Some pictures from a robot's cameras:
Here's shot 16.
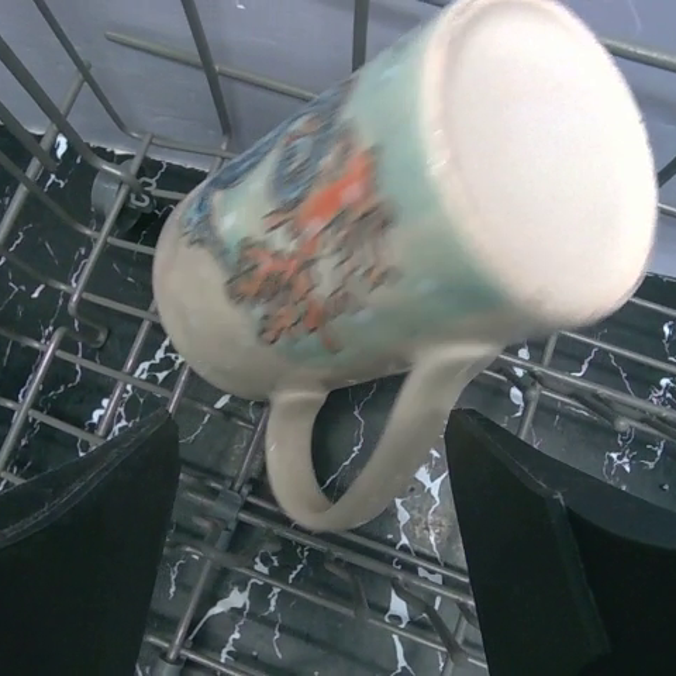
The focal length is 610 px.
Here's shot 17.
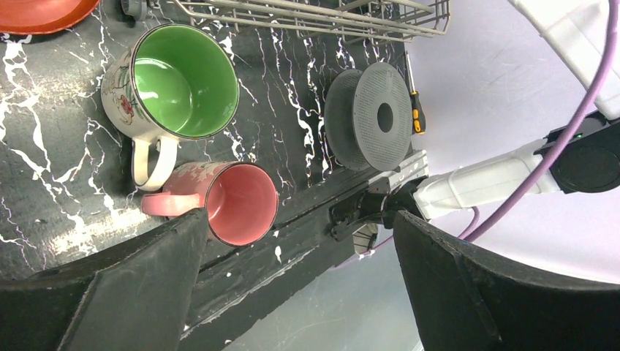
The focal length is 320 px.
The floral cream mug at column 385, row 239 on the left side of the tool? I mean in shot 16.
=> no
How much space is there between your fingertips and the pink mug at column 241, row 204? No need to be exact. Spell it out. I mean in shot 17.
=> twenty-four centimetres
